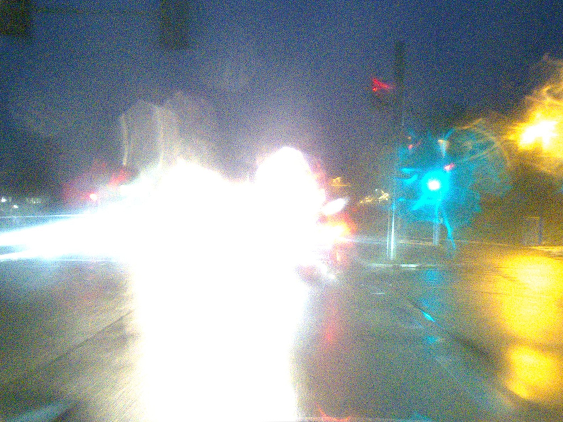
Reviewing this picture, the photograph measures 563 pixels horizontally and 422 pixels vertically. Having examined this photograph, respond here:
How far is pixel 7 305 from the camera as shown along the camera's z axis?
8918 mm

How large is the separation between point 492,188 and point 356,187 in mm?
27052

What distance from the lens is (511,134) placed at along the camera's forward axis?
3958 centimetres

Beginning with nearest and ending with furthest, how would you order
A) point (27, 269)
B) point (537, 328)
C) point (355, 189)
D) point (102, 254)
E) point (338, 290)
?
point (537, 328) < point (338, 290) < point (27, 269) < point (102, 254) < point (355, 189)

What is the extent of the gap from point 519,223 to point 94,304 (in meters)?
27.1

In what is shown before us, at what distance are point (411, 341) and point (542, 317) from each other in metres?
2.68

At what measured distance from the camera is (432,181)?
2443 centimetres

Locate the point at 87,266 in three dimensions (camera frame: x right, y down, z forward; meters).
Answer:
(-4.80, 1.31, 14.28)

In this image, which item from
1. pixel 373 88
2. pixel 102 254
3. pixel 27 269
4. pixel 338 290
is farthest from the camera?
pixel 373 88

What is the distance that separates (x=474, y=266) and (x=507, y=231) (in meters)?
16.9

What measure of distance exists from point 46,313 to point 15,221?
12.0 m

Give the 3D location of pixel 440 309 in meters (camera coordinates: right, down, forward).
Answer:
(2.43, 1.44, 8.62)

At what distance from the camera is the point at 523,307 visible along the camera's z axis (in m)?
8.74

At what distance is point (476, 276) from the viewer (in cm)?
1299

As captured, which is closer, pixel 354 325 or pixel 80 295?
pixel 354 325

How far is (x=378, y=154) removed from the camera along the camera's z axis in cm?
1701

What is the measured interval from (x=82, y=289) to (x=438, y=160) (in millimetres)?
17849

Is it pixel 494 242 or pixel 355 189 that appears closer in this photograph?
pixel 494 242

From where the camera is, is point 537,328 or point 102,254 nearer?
point 537,328

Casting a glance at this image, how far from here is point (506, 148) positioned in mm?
42981

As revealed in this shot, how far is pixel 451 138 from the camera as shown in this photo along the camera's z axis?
24481mm

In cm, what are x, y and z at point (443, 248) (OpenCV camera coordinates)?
(665, 146, 2303)

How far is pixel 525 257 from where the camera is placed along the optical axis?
18269 millimetres
